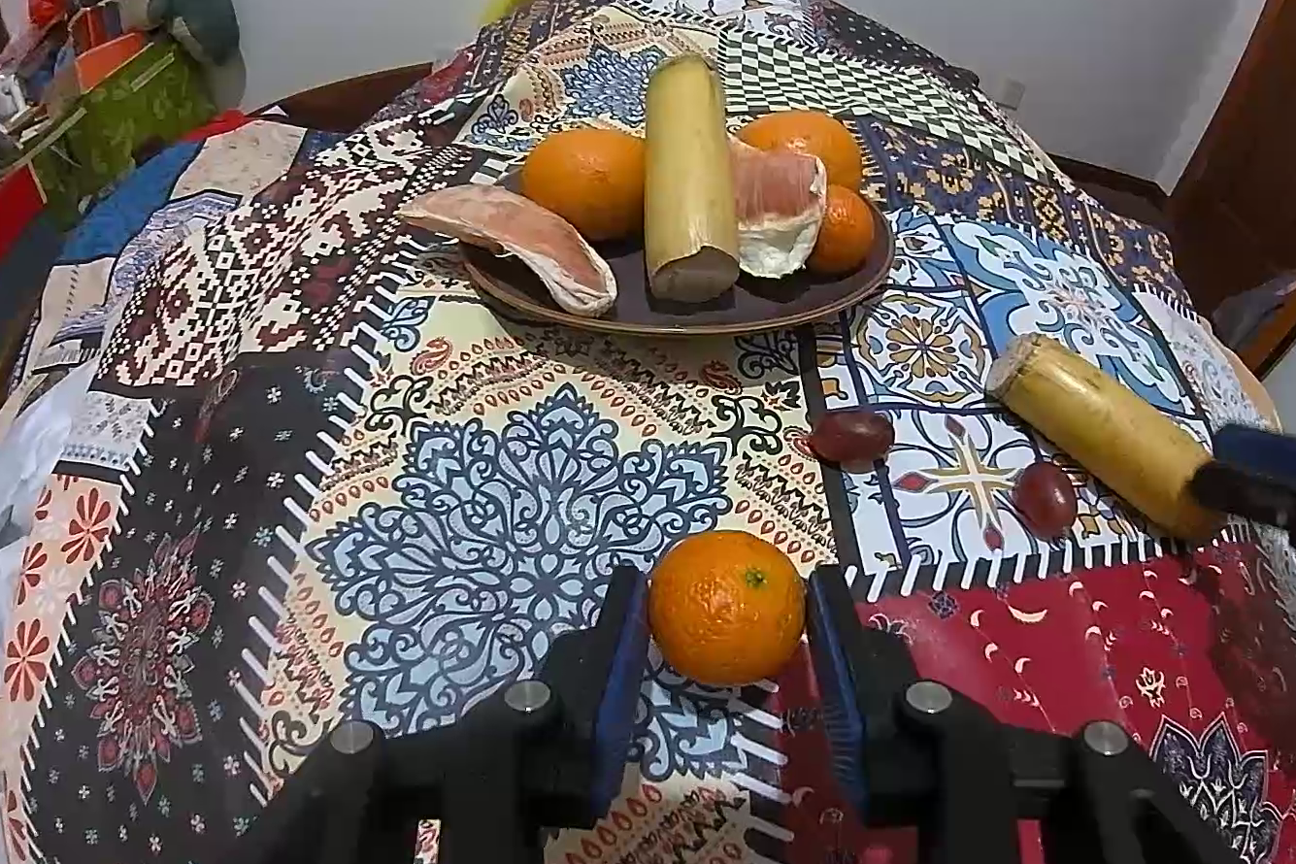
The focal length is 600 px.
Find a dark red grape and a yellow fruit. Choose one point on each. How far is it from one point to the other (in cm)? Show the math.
Dark red grape: at (1046, 496), depth ≈ 18.0 cm
Yellow fruit: at (727, 597), depth ≈ 11.0 cm
Difference in the image plane ≈ 10.7 cm
Depth difference = 18.0 − 11.0 = 7.0 cm
Total distance = √(difference in the image plane² + depth difference²) = √(10.7² + 7.0²) = 12.8 cm
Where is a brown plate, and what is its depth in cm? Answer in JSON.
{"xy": [748, 295], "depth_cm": 23.5}
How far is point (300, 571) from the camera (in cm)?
13.8
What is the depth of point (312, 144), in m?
0.631
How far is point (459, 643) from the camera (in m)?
0.140
